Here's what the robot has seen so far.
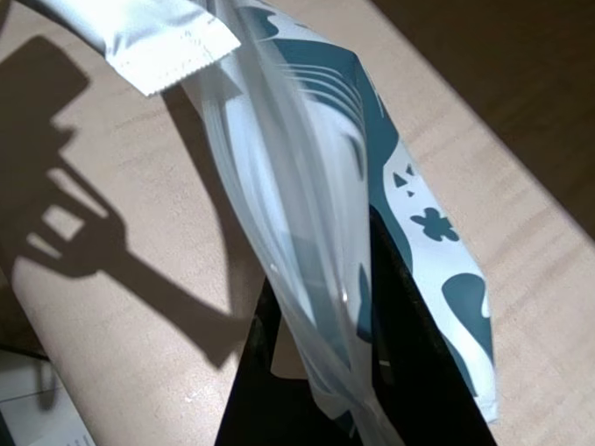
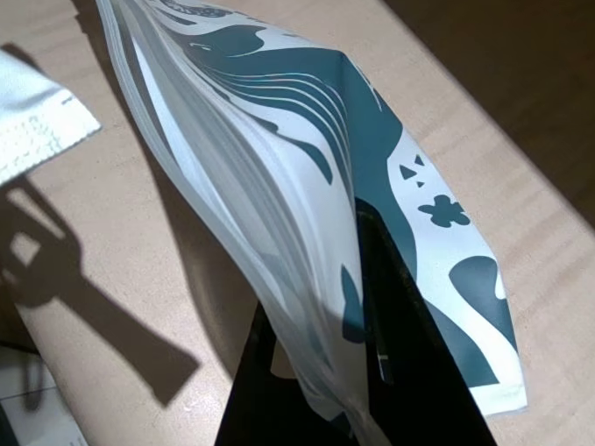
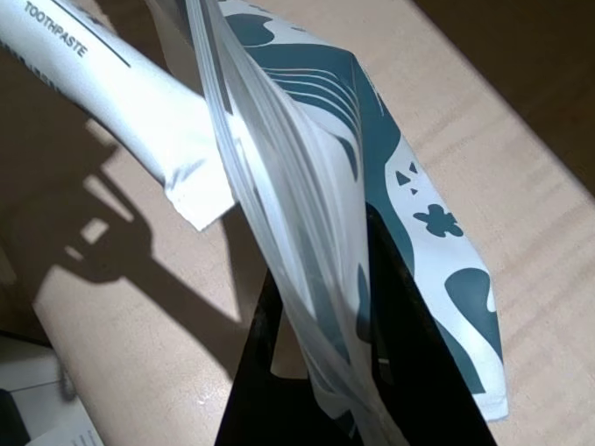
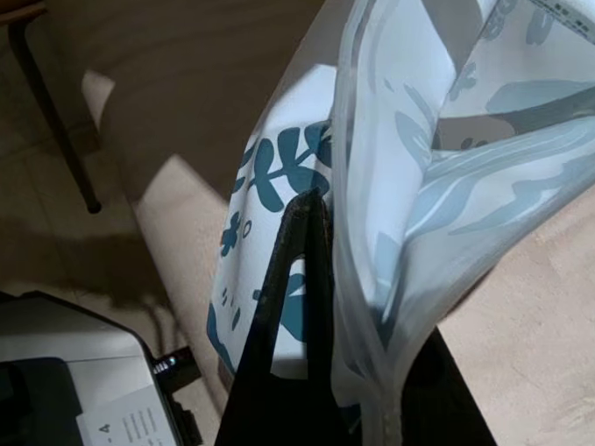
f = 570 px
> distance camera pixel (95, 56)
24.8 cm
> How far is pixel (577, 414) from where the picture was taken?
19.5 cm
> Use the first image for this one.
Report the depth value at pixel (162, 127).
25.2 cm
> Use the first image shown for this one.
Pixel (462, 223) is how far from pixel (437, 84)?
7.2 cm
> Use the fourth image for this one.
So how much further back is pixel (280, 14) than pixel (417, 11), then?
13.3 cm
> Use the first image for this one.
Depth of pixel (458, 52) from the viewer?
28.1 cm
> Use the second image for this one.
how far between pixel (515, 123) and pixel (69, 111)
22.9 cm
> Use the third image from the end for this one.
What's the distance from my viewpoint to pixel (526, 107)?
26.1 cm
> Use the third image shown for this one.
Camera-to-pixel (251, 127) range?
7.5 cm
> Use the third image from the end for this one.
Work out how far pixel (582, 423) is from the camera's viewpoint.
20.8 cm
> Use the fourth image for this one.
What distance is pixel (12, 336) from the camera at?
69.6 cm
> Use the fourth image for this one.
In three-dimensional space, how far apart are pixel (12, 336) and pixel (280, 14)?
61.4 cm
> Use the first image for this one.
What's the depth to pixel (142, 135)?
25.0 cm
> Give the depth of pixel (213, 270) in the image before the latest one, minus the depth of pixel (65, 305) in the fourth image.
-51.3 cm
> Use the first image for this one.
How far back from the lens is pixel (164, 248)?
23.0 cm
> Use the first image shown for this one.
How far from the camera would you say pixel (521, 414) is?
21.5 cm
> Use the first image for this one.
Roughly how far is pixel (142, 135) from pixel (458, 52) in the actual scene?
15.9 cm
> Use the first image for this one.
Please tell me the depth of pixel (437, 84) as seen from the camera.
27.2 cm
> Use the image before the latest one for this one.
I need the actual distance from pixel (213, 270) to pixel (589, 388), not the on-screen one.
14.6 cm
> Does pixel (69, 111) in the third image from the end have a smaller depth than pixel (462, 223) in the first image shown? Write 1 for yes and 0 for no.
1
